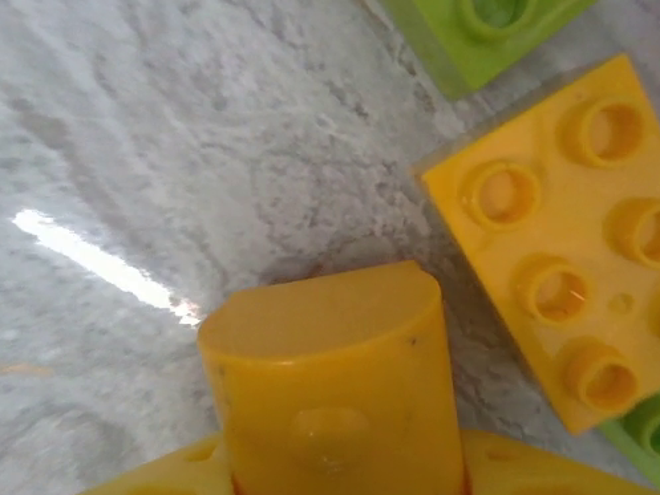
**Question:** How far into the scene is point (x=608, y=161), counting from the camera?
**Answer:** ~0.068 metres

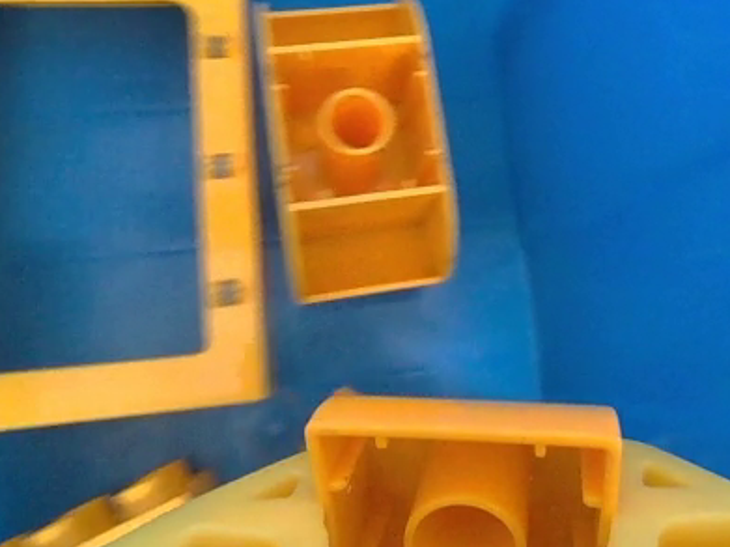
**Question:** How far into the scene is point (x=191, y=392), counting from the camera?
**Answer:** ~0.140 metres

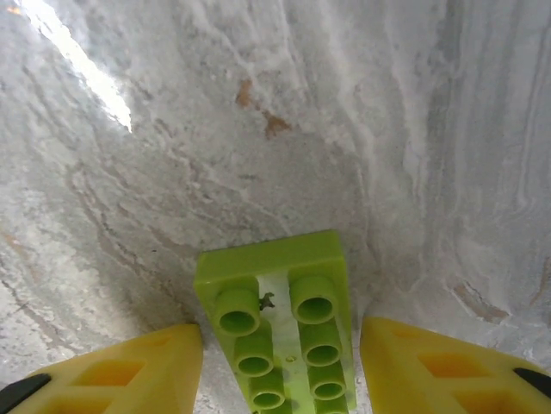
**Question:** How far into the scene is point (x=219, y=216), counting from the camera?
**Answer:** ~0.071 metres

